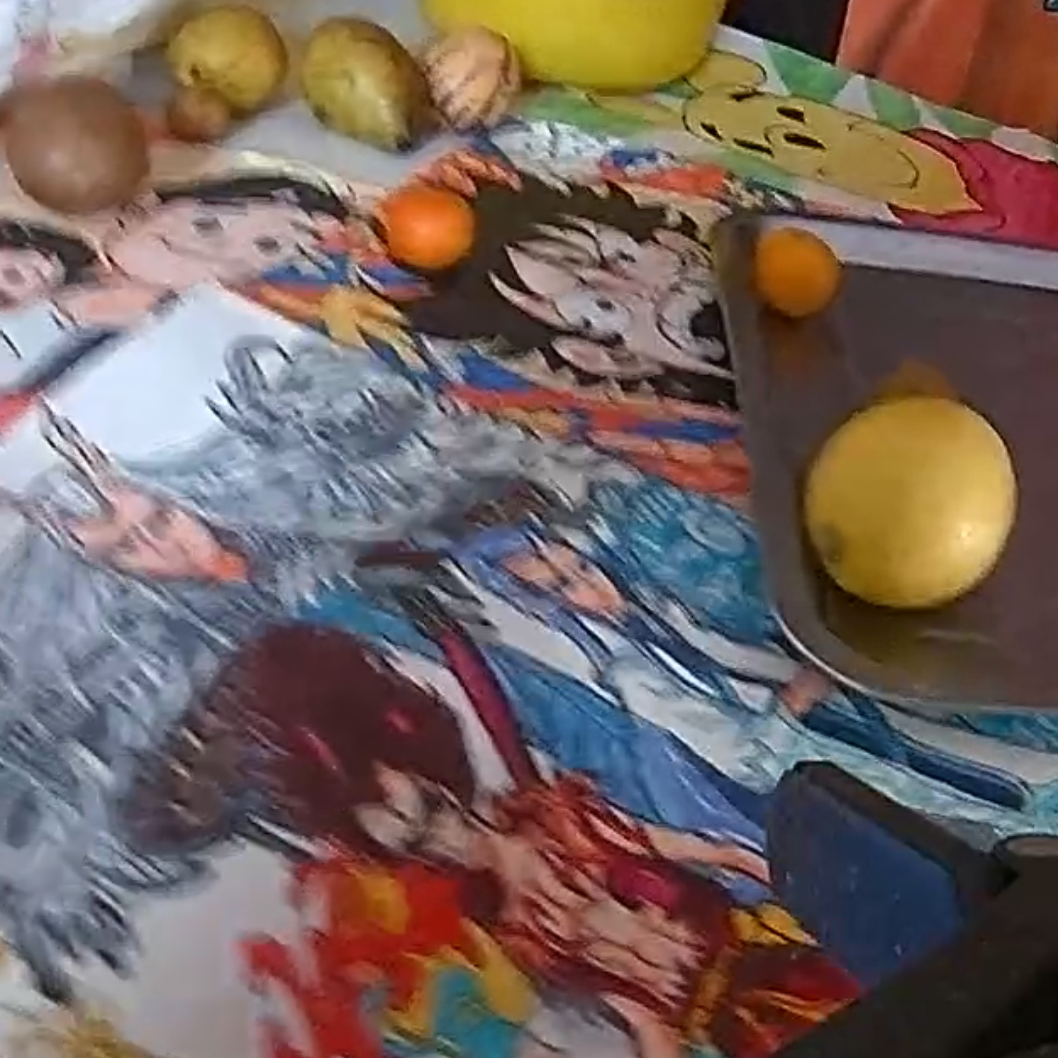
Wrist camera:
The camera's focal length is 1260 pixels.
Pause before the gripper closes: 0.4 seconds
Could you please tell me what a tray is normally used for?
A tray is normally used for holding or carrying things.
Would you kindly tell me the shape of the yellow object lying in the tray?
Round, like a ball
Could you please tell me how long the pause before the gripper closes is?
0.4 seconds
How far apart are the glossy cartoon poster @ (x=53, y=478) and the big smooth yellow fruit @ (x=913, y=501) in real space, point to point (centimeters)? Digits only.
22.2
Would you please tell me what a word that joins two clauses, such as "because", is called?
A word that joins two clauses is called a conjunction.
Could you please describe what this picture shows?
Several fruit-like objects and a metallic tray rest on a surface covered with colourful cartoon-style pictures, with part of a dark gripper visible at the lower right.
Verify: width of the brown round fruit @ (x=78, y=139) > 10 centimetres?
No
